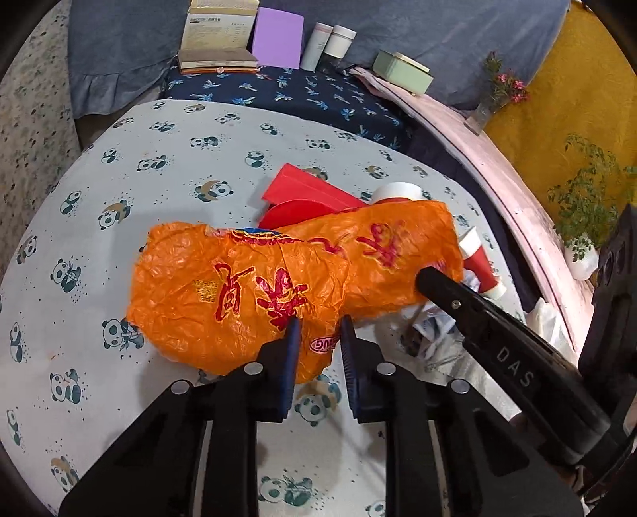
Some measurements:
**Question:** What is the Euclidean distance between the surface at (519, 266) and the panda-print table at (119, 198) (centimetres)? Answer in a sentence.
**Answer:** The vector from the surface at (519, 266) to the panda-print table at (119, 198) has a length of 81.0 cm.

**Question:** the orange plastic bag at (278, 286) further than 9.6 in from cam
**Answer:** no

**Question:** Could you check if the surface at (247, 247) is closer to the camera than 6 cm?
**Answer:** no

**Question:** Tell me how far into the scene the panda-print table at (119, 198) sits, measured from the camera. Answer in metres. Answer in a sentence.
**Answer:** The camera is separated from the panda-print table at (119, 198) by 0.170 m.

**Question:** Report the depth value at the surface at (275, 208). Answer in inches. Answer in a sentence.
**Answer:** Along the camera's viewing axis, the surface at (275, 208) is 7.0 in out.

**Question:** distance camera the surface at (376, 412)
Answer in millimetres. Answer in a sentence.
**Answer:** The distance between the lens and the surface at (376, 412) is 64 mm.

